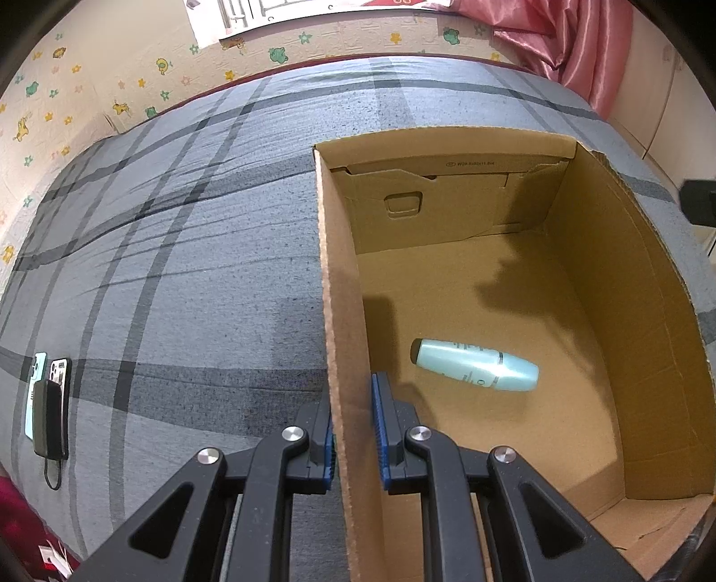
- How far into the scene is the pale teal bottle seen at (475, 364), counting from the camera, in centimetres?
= 16.0
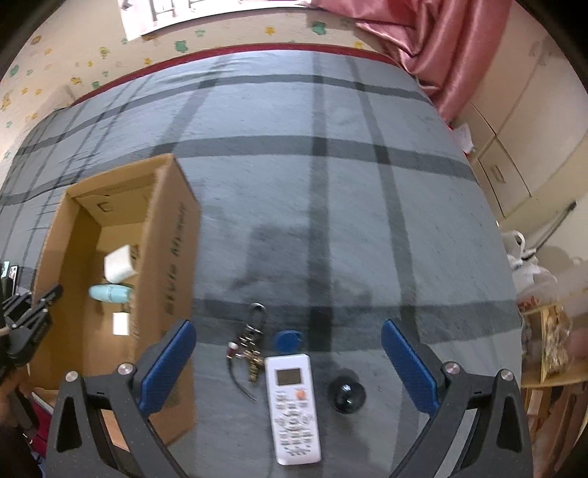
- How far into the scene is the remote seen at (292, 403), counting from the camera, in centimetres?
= 20.2
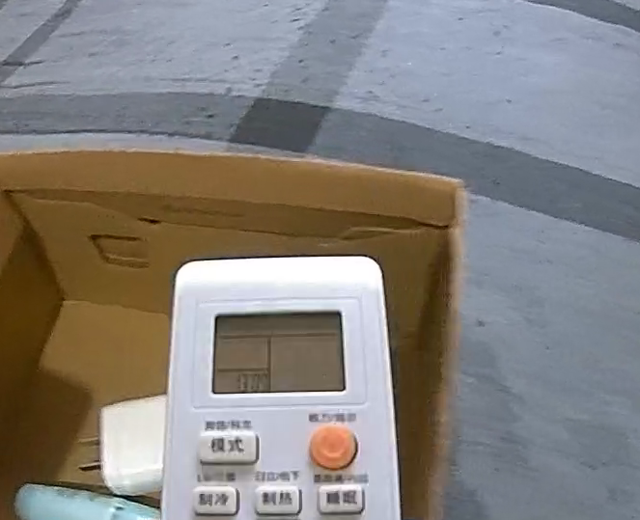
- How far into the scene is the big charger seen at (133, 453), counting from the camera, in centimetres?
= 24.2
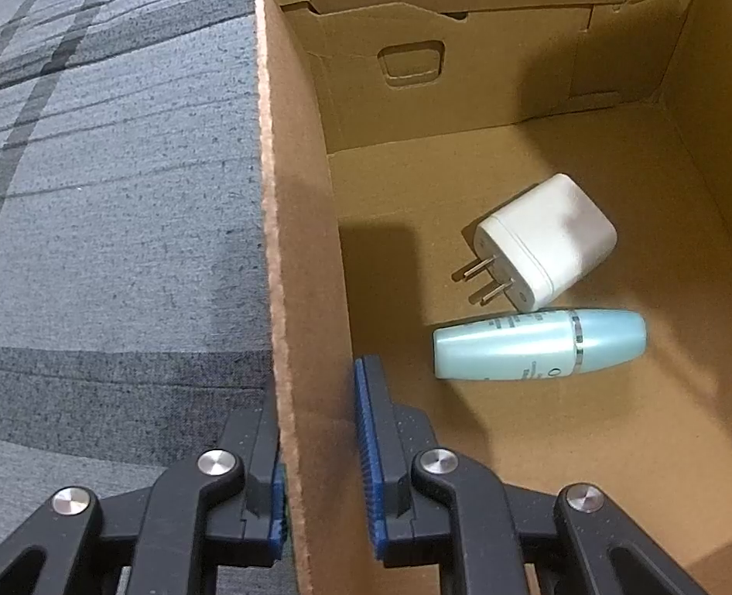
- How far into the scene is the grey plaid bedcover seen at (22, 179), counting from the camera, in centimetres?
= 25.7
